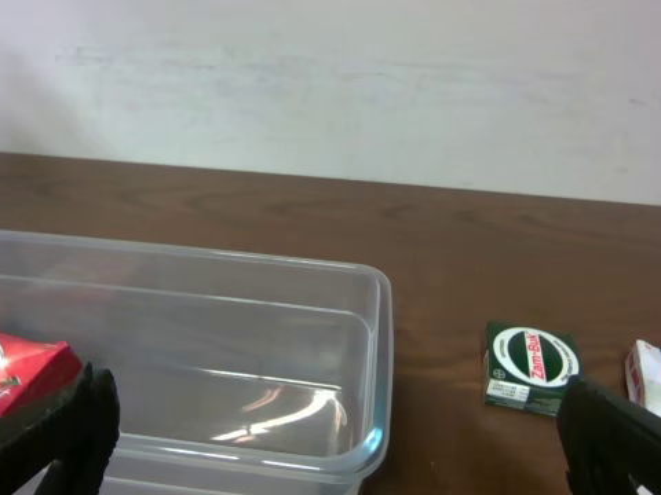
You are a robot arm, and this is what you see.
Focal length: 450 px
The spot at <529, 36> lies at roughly 0.478 meters from the camera.
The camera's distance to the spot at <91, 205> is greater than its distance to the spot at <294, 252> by 0.077 meters.
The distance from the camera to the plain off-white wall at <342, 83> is 0.539 meters.
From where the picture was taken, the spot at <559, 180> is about 0.557 meters away.
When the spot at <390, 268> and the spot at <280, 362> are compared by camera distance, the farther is the spot at <390, 268>.
